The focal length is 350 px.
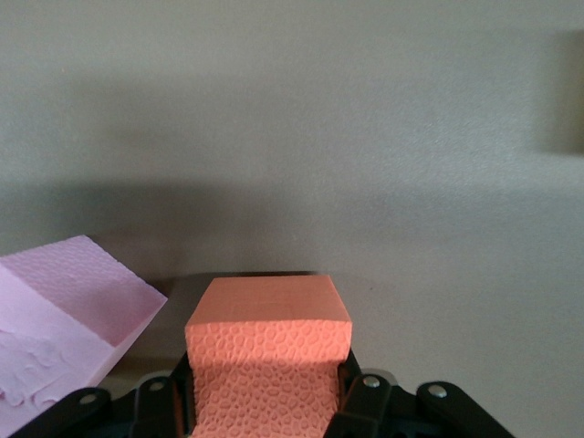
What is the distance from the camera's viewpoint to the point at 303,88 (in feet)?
0.62

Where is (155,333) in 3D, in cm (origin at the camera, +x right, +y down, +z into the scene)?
(-8.0, 6.5, 20.3)

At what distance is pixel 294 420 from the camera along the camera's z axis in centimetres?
12.9

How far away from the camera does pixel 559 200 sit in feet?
0.63

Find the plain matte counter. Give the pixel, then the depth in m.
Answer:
[365, 137], 0.190 m

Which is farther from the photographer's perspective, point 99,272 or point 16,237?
point 16,237

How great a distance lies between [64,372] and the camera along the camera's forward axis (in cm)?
14.4

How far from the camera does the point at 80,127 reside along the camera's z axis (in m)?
0.19

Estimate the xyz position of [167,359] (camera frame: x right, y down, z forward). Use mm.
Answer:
(-74, 81, 205)

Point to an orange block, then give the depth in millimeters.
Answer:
(270, 352), 126 millimeters

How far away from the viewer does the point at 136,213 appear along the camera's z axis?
196 mm

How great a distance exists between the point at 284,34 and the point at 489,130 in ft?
0.40

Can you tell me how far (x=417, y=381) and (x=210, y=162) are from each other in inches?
6.81

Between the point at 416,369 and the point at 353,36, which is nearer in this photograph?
the point at 353,36

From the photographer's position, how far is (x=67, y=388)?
0.14 metres

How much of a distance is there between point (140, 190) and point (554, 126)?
228 mm

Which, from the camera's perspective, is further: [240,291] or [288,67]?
[288,67]

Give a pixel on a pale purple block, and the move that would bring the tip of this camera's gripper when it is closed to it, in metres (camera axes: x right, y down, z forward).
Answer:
(63, 320), offset (-0.082, -0.019, -0.022)

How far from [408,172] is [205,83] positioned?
0.391 feet

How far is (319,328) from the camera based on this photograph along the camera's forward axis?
12.6 centimetres
